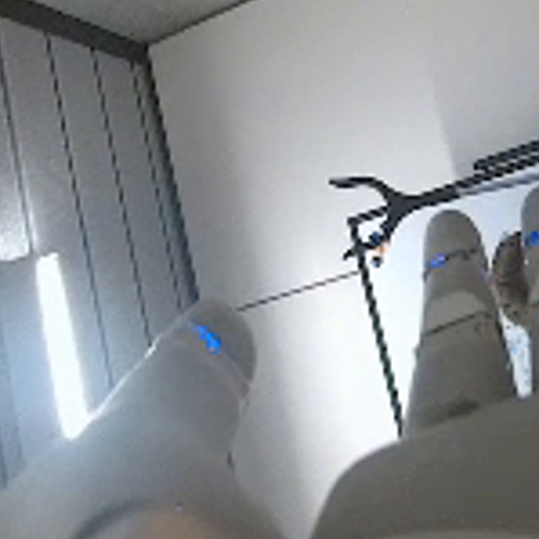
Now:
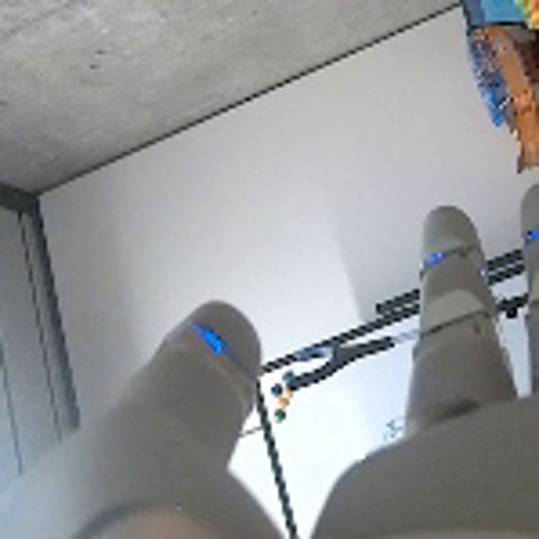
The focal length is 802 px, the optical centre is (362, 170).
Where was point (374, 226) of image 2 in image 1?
[474, 84]
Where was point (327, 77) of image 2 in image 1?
out of view
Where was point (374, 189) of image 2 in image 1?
[473, 49]
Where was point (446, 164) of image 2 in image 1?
out of view
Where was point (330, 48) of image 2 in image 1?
out of view
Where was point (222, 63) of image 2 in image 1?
out of view
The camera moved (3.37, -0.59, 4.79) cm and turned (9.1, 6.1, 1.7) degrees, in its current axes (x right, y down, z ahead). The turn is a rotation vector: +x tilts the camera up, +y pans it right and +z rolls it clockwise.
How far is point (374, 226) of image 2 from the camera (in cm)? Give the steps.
In image 1: (474, 84)
Lens distortion: small, but non-square pixels can throw off triangulation
Estimated depth ~ 232.7 cm
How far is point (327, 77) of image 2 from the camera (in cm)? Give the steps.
In image 1: out of view, so can't triangulate
Estimated depth ~ 245.7 cm
